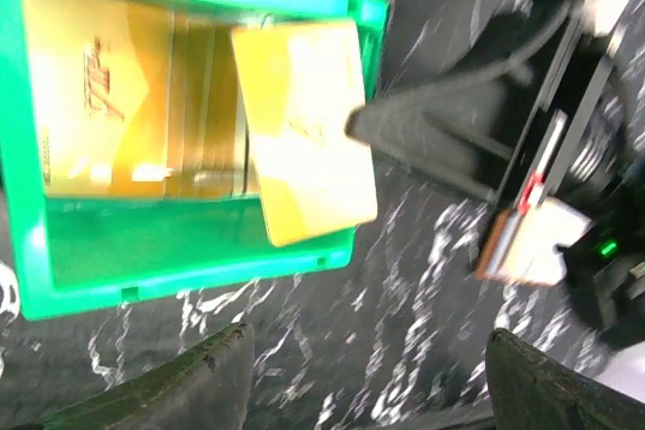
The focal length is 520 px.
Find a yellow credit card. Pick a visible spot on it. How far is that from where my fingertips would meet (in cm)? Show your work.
Where the fingertips would meet: at (366, 333), depth ≈ 14.9 cm
Yellow credit card: at (297, 57), depth ≈ 20.7 cm
Forward = object depth − fingertip depth = 20.7 − 14.9 = 5.8 cm
Right of the fingertips ≈ -2.9 cm
Down from the fingertips ≈ -10.3 cm
Total distance = √(forward² + right² + down²) = √(5.8² + (-2.9)² + (-10.3)²) = 12.2 cm
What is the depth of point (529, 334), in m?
0.613
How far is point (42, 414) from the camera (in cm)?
27.9
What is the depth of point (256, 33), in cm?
19.8
